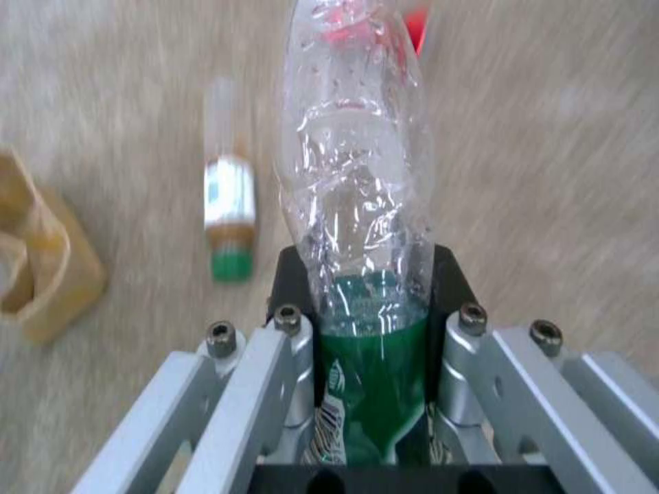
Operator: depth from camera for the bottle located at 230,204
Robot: 33.5 centimetres or so.
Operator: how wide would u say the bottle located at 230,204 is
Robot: Best guess: 5.1 centimetres.
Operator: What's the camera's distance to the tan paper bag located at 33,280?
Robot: It's about 35.1 centimetres away.
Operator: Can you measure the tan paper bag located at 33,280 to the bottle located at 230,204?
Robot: 22.4 centimetres
